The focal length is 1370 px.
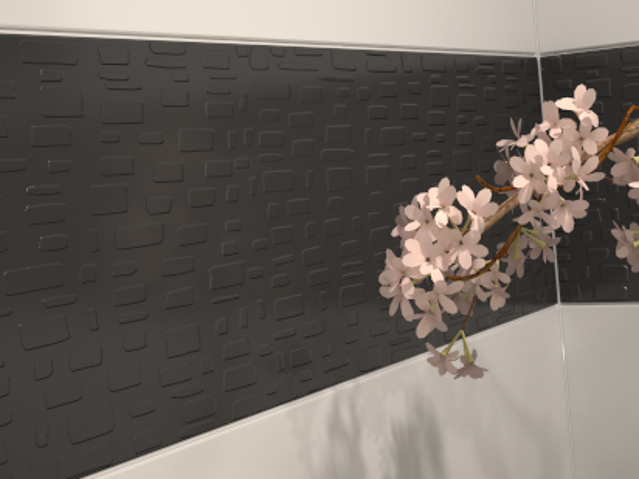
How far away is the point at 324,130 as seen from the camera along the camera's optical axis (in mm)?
1128

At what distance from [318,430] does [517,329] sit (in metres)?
0.41

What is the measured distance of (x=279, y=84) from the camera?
1.07 m

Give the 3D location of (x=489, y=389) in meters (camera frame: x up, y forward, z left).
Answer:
(-0.15, 1.38, -0.17)

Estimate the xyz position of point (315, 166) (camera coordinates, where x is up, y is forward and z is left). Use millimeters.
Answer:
(59, 1113, 3)

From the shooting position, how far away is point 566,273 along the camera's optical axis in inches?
61.0

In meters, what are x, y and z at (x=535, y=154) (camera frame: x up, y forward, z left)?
(0.06, 1.03, -0.16)

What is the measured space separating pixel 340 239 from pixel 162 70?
0.87 feet

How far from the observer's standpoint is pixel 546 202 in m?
1.04

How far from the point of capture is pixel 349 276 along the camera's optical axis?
1.15 metres

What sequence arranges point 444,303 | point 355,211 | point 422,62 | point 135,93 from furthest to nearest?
point 422,62 > point 355,211 > point 444,303 > point 135,93

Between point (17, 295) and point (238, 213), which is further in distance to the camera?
point (238, 213)

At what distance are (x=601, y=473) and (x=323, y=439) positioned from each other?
1.81 feet

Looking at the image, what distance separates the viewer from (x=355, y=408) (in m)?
1.15

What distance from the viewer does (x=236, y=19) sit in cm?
102

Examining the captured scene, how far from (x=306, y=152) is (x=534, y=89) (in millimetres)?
497

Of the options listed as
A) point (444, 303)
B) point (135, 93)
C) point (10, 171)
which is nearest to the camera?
point (10, 171)

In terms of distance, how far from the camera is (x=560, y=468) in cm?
153

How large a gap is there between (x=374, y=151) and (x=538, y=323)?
39cm

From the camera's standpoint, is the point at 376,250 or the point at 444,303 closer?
the point at 444,303

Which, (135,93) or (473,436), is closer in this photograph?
(135,93)

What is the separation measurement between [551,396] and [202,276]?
0.66 m

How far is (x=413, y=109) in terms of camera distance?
127 cm
